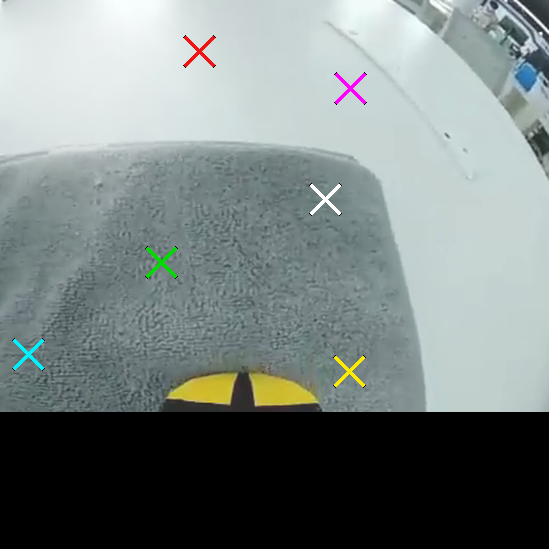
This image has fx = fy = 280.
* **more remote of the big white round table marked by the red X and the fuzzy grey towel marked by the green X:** the big white round table
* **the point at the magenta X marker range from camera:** 26.0 cm
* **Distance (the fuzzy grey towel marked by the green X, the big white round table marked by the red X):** 20.1 cm
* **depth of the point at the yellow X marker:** 11.4 cm
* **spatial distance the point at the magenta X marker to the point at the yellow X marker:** 24.9 cm
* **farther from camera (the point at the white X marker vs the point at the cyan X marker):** the point at the white X marker
